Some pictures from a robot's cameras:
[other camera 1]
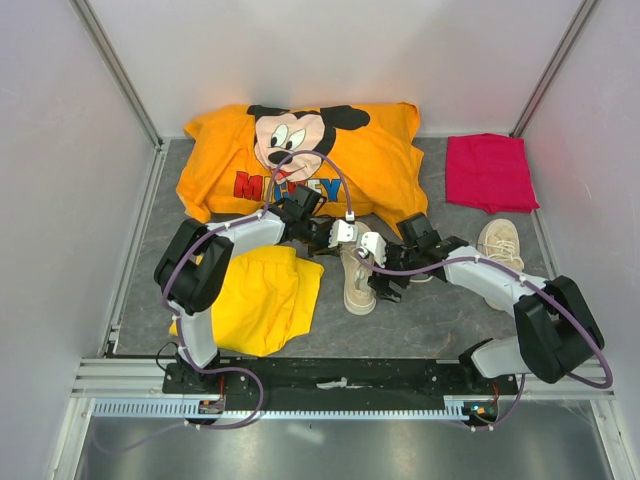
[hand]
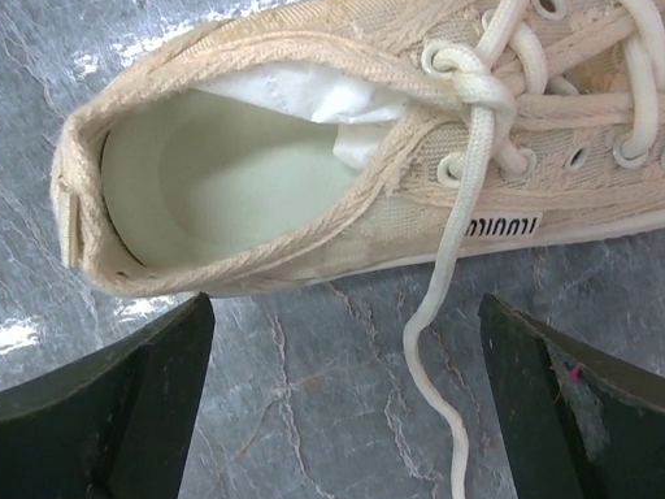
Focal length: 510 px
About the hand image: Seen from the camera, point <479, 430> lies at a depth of 197 millimeters.
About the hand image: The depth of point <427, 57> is 101 millimeters.
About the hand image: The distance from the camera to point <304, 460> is 205 millimeters.
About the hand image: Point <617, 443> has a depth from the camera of 74 millimeters.
